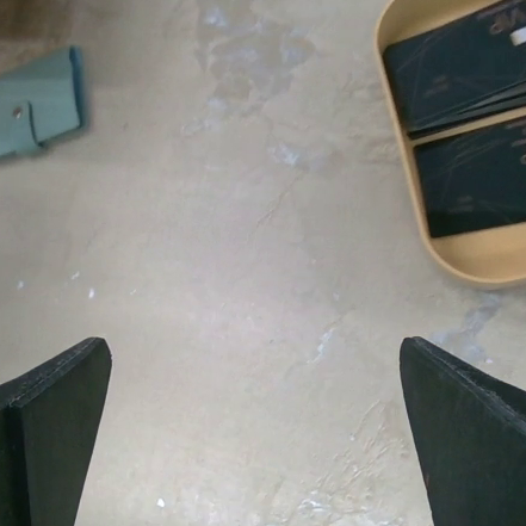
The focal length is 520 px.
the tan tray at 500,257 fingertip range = 21.8 cm.
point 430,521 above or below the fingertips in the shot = Below.
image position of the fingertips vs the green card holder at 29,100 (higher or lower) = Lower.
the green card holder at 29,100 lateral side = Left.
